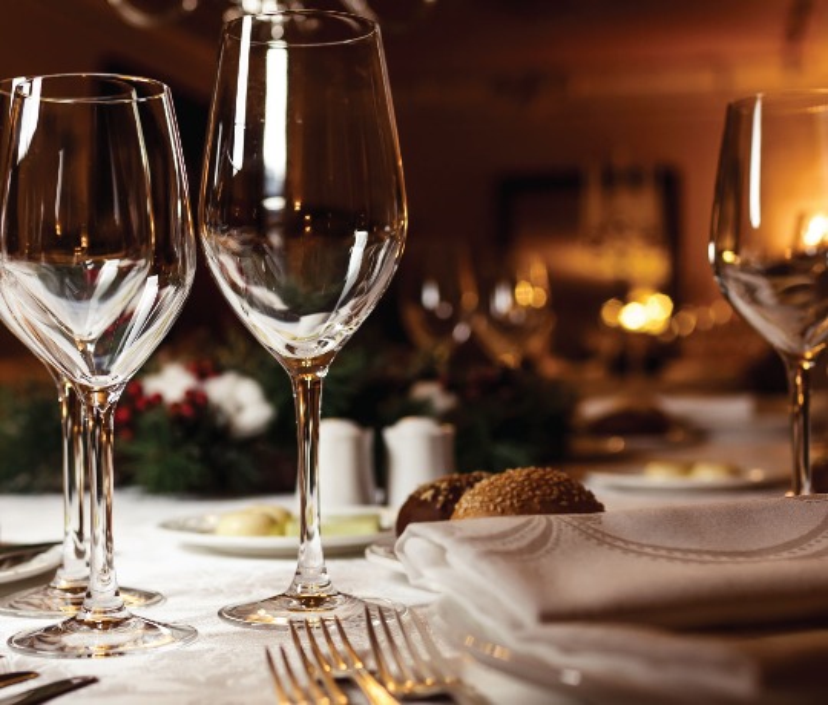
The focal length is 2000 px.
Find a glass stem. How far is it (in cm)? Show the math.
Position in the image: (101, 509)
Edges: (98, 393), (101, 619)
Apparent size = sqrt((101 - 98)**2 + (619 - 393)**2) = 226 px
Actual size ~ 9.5 cm
Depth = focal length * actual size / apparent size = 2000 * 9.5 / 226 = 84.1 cm
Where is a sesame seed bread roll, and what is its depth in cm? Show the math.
Position in the image: (526, 495)
Edges: (457, 501), (591, 492)
Apparent size = sqrt((591 - 457)**2 + (501 - 492)**2) = 134 px
Actual size ~ 6.2 cm
Depth = focal length * actual size / apparent size = 2000 * 6.2 / 134 = 92.5 cm
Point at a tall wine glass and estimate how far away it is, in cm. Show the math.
Position in the image: (301, 227)
Edges: (301, 11), (310, 618)
Apparent size = sqrt((310 - 301)**2 + (618 - 11)**2) = 607 px
Actual size ~ 25.8 cm
Depth = focal length * actual size / apparent size = 2000 * 25.8 / 607 = 85.0 cm
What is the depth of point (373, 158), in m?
0.857
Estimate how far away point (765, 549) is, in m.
0.794
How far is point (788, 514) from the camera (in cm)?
82.2
